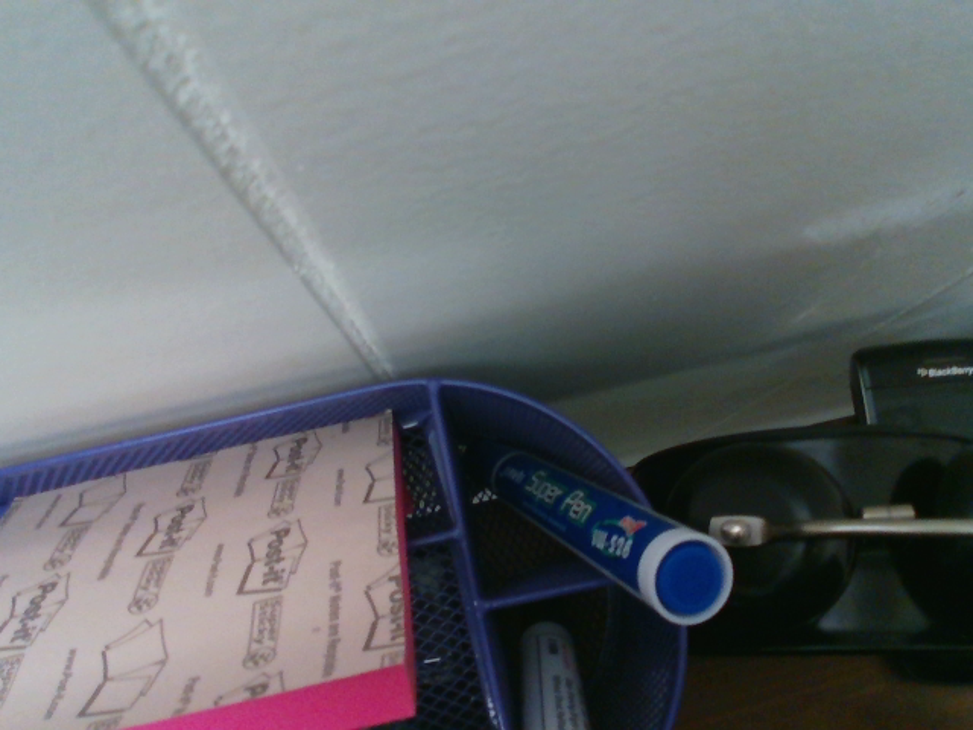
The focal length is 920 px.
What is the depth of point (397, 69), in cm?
9.6
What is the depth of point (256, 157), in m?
0.108
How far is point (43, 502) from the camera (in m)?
0.244
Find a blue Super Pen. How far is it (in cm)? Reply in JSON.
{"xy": [610, 536], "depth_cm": 19.8}
